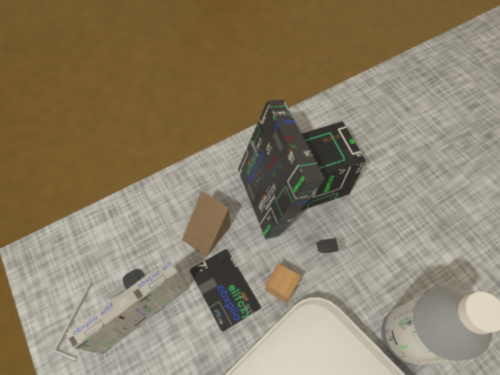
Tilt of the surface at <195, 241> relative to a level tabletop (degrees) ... 48
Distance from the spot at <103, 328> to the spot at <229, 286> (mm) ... 150
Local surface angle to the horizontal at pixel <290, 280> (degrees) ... 0
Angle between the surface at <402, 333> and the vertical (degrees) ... 0
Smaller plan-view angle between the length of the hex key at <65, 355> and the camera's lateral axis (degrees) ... 71
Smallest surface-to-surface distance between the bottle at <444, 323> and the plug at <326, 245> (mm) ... 88
